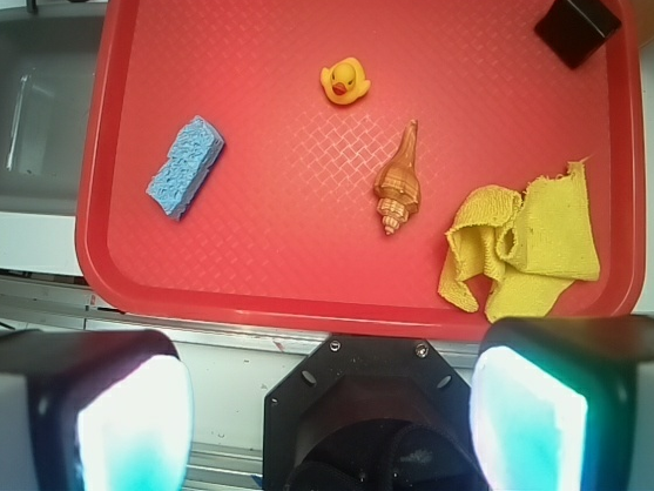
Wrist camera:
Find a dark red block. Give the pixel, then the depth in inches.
No dark red block in this image
Locate any tray and estimate the distance from the camera (inches).
(127, 103), 12.1 in
How wide is the black box from the gripper's point of view?
Roughly 1.9 in
